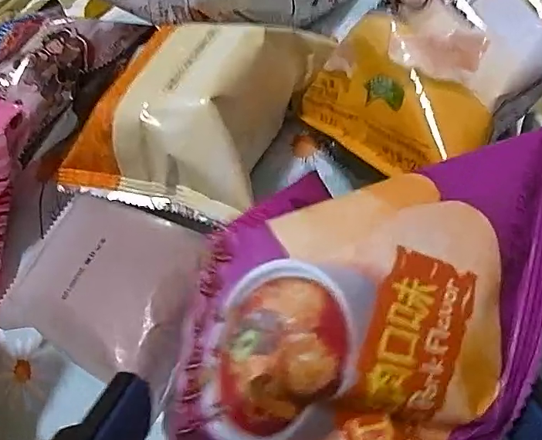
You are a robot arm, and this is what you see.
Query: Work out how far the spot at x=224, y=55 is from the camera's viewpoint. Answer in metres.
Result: Maybe 0.183 m.
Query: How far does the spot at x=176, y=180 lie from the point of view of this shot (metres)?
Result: Roughly 0.181 m from the viewpoint.
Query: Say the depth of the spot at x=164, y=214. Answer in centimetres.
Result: Estimated at 18.7 cm.
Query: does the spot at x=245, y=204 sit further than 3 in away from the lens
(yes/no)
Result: yes
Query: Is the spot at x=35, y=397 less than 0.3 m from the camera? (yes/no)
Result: yes
